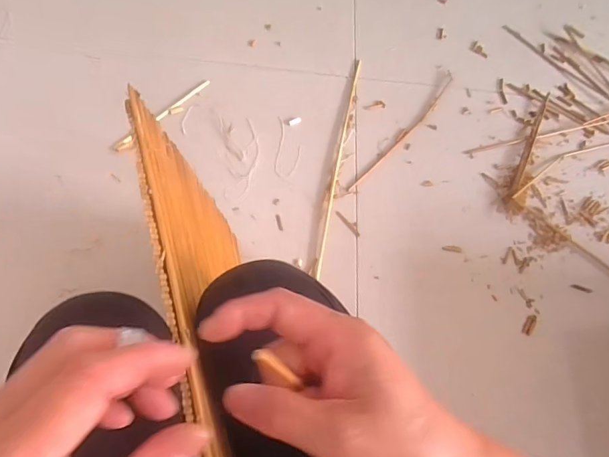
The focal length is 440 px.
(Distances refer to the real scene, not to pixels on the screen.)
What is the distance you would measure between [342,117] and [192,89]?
323 mm

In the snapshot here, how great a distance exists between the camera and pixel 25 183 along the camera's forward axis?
80.5cm

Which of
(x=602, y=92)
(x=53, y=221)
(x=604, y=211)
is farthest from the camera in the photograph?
(x=602, y=92)

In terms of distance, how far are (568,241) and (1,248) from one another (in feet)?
3.457

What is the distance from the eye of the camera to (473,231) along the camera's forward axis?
0.844 meters

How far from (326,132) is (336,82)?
0.475 ft

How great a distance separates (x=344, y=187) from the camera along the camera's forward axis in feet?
2.883

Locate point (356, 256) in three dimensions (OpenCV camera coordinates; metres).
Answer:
(0.097, 0.052, 0.824)

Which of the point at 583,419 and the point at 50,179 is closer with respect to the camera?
the point at 50,179

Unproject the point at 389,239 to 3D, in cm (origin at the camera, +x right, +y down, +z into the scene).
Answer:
(16.1, 2.0, 84.3)

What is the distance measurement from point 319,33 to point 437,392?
819mm

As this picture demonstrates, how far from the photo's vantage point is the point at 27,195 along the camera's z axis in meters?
0.801

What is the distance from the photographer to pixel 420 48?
1051 mm

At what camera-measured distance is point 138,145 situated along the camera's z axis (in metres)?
0.406

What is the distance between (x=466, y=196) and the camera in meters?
0.868

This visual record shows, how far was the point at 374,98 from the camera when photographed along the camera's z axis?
979 mm

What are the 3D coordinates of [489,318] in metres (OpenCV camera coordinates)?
(0.338, 0.165, 0.809)

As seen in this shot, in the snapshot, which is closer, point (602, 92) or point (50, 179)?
point (50, 179)

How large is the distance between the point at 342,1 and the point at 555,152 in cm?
61.4

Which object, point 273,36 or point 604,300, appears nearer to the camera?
point 604,300

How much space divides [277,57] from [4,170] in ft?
1.963

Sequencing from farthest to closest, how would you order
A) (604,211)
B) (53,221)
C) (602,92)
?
1. (602,92)
2. (604,211)
3. (53,221)

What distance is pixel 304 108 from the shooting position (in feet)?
3.130
